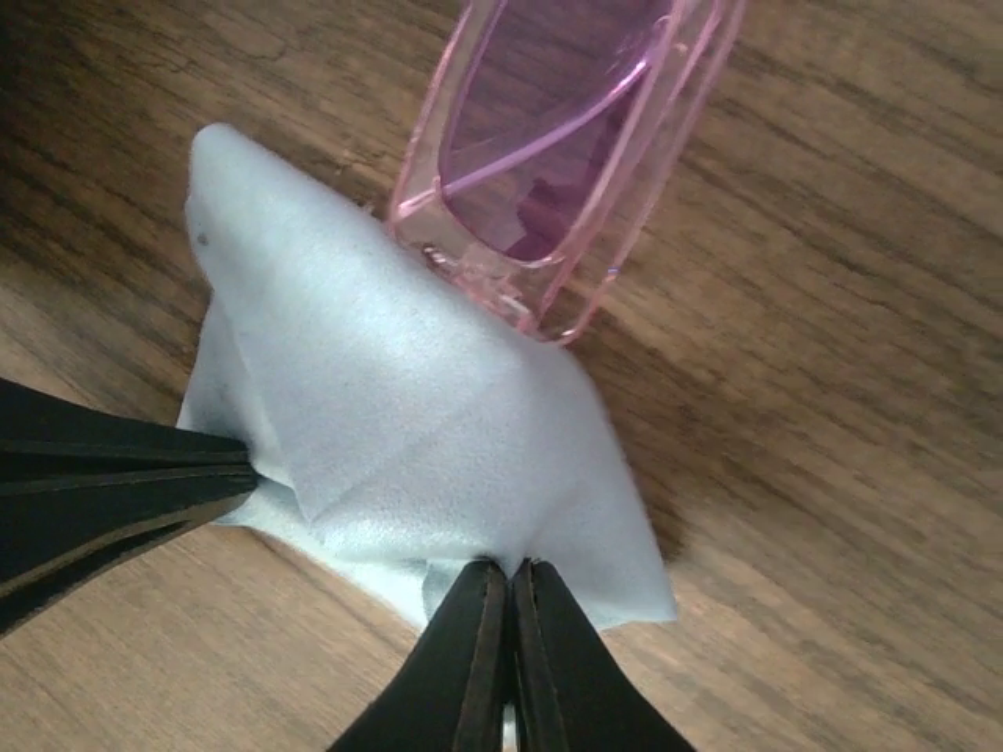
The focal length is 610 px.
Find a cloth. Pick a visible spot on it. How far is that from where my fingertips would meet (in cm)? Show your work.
Where the fingertips would meet: pixel (508, 596), depth ≈ 9.5 cm
Cloth: pixel (423, 439), depth ≈ 11.6 cm
Forward = object depth − fingertip depth = 11.6 − 9.5 = 2.1 cm
Right of the fingertips ≈ -1.6 cm
Down from the fingertips ≈ -2.2 cm
Straight-line distance = √(forward² + right² + down²) = √(2.1² + (-1.6)² + (-2.2)²) = 3.4 cm
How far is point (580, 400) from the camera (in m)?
0.118
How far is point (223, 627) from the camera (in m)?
0.164
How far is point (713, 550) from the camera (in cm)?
12.1
